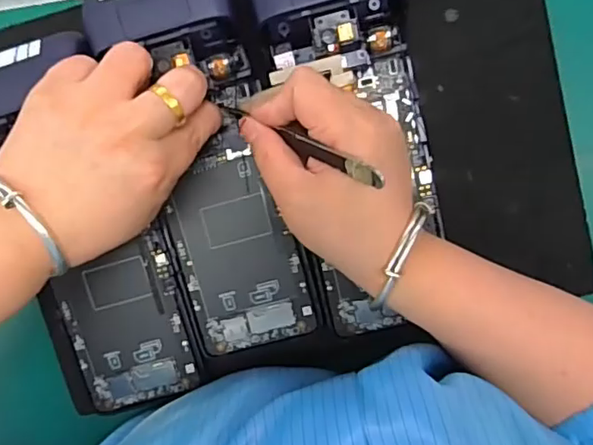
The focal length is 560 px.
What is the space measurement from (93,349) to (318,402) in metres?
0.166

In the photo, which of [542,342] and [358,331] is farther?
[358,331]

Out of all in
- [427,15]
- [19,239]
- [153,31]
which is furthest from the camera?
[427,15]

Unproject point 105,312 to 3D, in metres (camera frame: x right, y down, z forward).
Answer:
(-0.123, 0.058, 0.353)

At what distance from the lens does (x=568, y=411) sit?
0.275m

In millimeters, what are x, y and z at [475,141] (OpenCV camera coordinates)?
(109, -49, 343)

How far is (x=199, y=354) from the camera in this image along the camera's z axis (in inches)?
13.87

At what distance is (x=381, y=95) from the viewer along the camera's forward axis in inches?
12.96

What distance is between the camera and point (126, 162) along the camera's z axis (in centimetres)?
26.0

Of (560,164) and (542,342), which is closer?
(542,342)

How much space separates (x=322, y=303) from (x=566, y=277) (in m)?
0.153

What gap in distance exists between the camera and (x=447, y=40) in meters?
0.337

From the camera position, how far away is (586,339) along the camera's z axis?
0.278 m

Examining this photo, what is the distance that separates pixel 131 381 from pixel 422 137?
0.238 meters

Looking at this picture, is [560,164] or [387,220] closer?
[387,220]

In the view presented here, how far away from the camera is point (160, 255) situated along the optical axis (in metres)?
0.346

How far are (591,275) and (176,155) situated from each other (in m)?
0.261

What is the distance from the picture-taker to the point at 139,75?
0.272 metres

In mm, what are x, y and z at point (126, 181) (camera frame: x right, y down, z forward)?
(-80, -19, 262)

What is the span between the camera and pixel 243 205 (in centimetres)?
34.1

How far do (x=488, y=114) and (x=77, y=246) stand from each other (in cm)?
24.7

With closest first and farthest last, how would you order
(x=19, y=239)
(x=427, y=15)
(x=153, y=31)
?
(x=19, y=239), (x=153, y=31), (x=427, y=15)

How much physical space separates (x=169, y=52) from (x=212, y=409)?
0.189 meters
